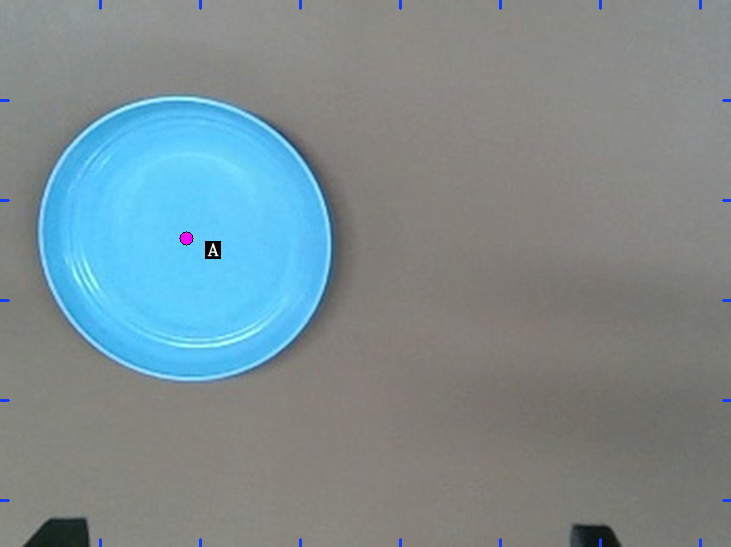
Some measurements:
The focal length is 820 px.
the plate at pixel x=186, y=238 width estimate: 20.0 cm
